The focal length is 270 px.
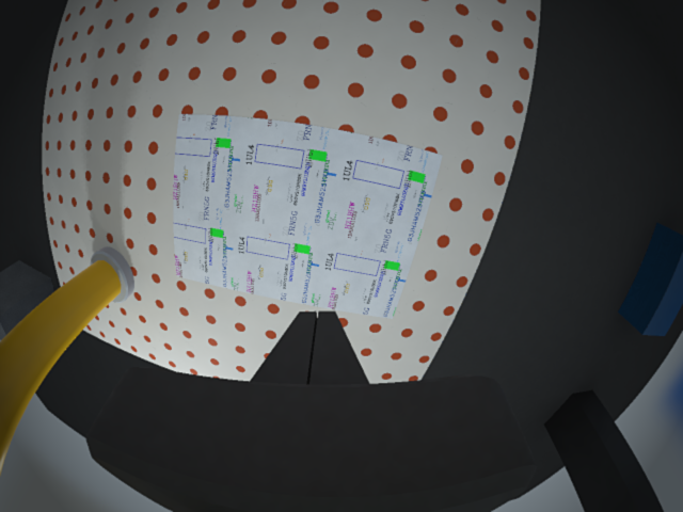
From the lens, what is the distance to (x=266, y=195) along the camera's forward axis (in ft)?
0.935

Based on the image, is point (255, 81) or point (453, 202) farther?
point (453, 202)

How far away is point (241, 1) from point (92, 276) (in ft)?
1.274

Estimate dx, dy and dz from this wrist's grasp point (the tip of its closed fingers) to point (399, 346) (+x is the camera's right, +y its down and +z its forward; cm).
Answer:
(9.2, 10.1, 25.4)

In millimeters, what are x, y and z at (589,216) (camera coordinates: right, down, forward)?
(1151, -186, 895)

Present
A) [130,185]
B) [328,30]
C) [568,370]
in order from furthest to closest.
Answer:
[568,370] → [130,185] → [328,30]

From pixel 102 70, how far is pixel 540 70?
4.128 ft

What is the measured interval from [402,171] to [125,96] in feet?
1.176

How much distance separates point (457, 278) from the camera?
323 mm

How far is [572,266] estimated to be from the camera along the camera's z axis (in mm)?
998

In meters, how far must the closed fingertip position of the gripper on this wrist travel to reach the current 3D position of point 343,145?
0.205

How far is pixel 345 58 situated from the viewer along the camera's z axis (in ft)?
0.741

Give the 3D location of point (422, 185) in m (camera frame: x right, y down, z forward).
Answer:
(0.086, -0.076, 0.278)

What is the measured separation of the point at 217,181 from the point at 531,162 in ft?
3.476

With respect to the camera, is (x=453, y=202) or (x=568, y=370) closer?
(x=453, y=202)

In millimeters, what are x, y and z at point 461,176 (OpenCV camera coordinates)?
(132, -87, 273)

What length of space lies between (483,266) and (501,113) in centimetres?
88.1

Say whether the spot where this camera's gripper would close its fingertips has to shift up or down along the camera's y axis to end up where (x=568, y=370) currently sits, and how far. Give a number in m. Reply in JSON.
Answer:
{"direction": "down", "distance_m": 0.763}

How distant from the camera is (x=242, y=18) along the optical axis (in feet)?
0.665

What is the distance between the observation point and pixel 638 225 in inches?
35.15

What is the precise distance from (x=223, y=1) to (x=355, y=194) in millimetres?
279

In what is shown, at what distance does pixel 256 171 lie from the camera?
0.274 metres

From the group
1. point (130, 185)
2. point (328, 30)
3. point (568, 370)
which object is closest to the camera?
point (328, 30)

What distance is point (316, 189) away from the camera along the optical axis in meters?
0.282

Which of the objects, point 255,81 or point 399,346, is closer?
point 255,81

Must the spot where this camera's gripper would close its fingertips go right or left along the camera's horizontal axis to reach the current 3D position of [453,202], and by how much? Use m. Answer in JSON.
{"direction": "right", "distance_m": 0.134}

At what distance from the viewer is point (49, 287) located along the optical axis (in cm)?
107.2
